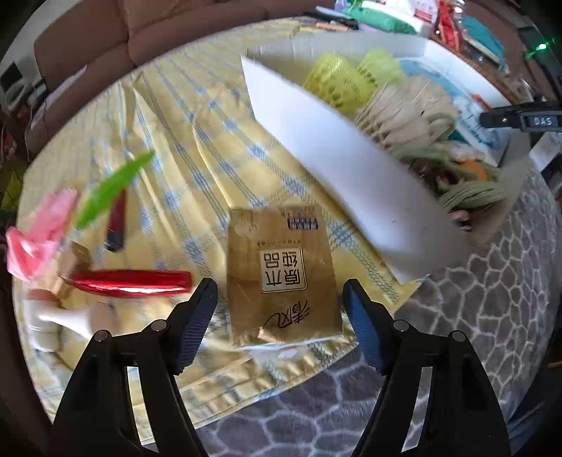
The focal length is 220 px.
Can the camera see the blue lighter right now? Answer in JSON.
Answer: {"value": false}
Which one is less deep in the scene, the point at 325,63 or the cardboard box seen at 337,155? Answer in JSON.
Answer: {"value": "cardboard box seen at 337,155"}
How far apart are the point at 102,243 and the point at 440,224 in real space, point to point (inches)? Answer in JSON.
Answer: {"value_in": 8.6}
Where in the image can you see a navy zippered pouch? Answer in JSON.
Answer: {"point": null}
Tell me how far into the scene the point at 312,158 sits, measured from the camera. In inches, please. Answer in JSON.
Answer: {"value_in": 5.2}
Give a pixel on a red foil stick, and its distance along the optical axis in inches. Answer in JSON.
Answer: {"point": [130, 283], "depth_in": 4.4}
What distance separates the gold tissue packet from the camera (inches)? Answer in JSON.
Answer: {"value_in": 4.6}
